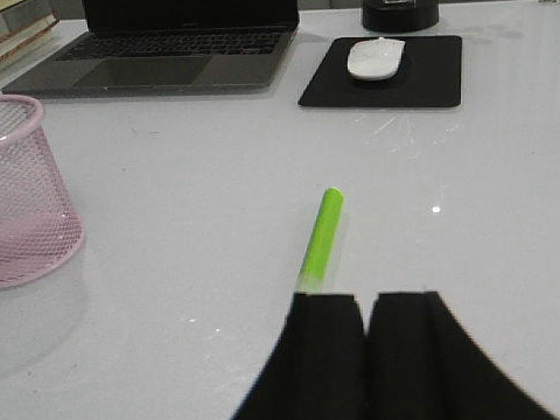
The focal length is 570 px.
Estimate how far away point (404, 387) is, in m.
0.09
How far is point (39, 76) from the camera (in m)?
0.68
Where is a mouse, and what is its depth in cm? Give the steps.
Position in the image: (375, 60)
Opposite edges: (348, 58), (400, 58)
Span in the image = 400 - 348 = 52 px
Actual span ≈ 5.7 cm
Distance = focal length · actual span / span in the image = 570 · 5.7 / 52 = 62.5 cm
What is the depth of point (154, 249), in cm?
39.9
